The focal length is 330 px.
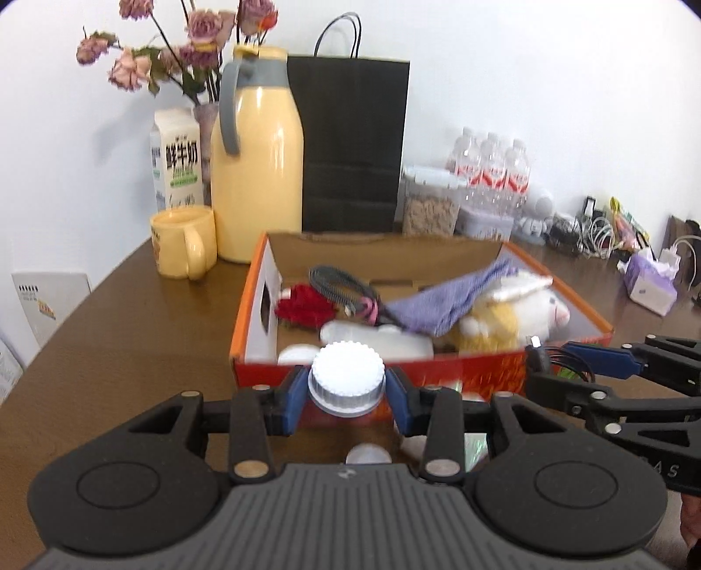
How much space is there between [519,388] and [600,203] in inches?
31.89

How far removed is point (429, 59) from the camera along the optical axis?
0.538 metres

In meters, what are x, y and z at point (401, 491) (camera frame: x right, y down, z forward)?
(0.010, 0.037, 0.053)

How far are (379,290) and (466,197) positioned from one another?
1.175 feet

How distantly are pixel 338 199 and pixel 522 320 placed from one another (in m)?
0.407

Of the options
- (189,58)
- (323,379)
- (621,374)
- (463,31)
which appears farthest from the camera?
(463,31)

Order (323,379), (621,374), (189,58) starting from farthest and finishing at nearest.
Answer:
(189,58), (621,374), (323,379)

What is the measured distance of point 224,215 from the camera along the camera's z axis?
1.420 feet

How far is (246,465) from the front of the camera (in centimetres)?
6.0

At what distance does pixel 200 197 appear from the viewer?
516mm

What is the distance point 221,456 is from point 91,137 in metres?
0.809

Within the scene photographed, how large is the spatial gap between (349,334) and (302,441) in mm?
92

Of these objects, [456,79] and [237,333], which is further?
[456,79]

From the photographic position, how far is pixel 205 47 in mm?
343

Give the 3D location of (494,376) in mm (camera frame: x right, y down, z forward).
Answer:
(110, 63, 221)

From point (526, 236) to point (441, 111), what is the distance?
0.353 metres

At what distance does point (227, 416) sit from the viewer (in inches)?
3.67

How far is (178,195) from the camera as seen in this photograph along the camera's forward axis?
0.481 meters

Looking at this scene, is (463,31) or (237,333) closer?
(237,333)

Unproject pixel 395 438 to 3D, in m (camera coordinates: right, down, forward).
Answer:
(0.036, 0.108, 0.224)

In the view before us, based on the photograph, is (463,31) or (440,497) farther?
(463,31)

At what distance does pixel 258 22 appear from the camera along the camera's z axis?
0.324 meters

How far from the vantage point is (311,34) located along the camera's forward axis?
0.502m
